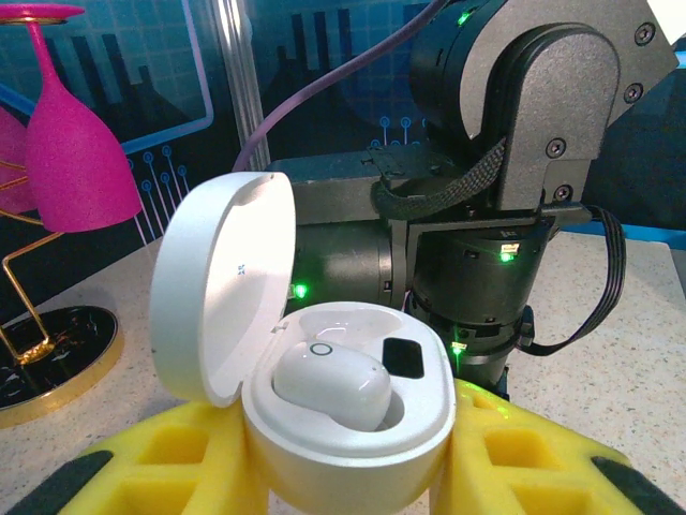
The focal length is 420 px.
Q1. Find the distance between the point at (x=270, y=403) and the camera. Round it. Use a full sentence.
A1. Judging by eye, the point at (x=270, y=403) is 7 cm from the camera.

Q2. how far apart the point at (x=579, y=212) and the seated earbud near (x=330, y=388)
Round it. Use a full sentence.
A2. Going straight from the point at (x=579, y=212) to the seated earbud near (x=330, y=388) covers 15 cm.

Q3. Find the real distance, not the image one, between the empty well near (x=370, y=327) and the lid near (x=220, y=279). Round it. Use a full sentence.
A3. The empty well near (x=370, y=327) and the lid near (x=220, y=279) sit about 4 cm from each other.

